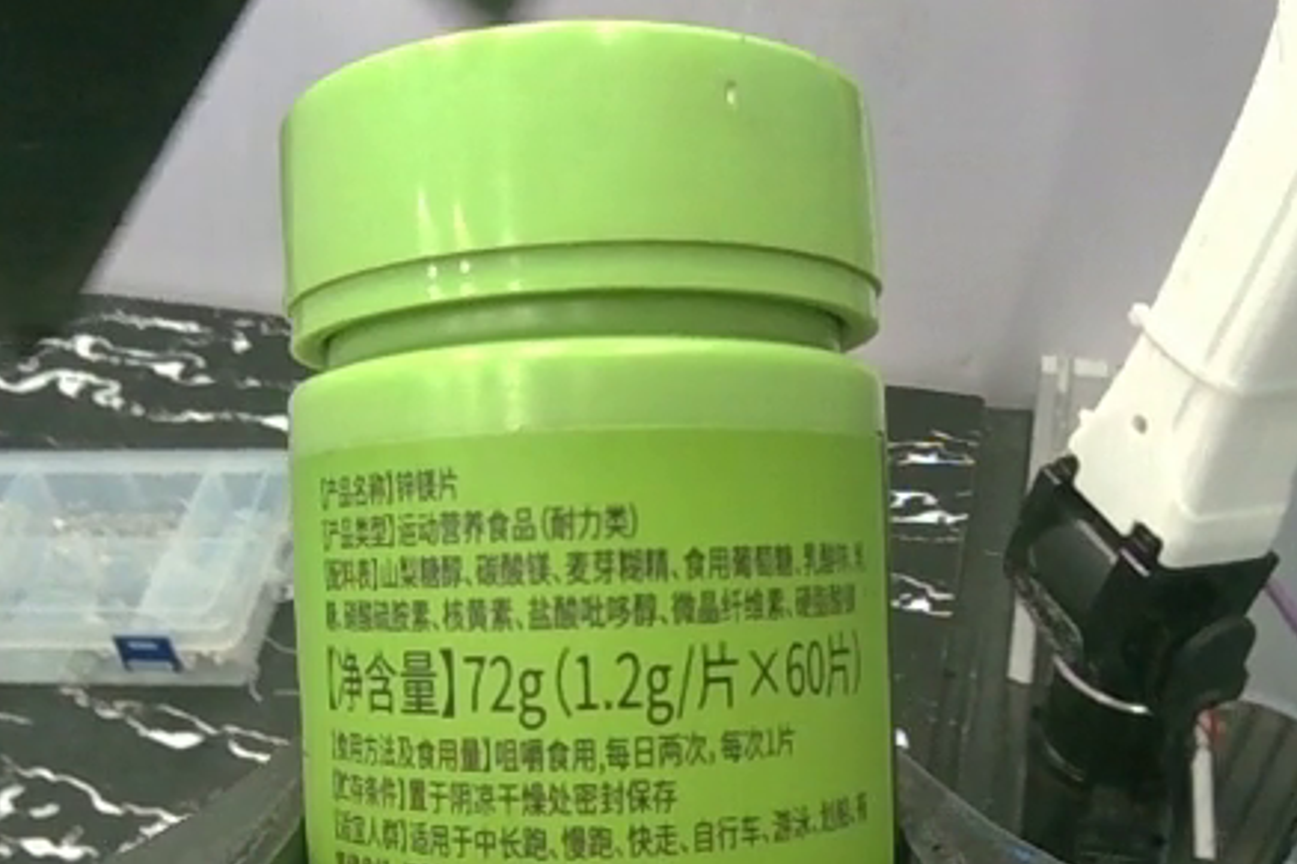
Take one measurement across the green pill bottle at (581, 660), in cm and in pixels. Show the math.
Actual size ≈ 4.5 cm
Endpoints: (301, 669), (885, 651)
Apparent size = √((885 − 301)² + (669 − 651)²) = 584 px
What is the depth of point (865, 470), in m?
0.098
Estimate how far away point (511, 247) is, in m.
0.086
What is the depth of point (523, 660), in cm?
8.6
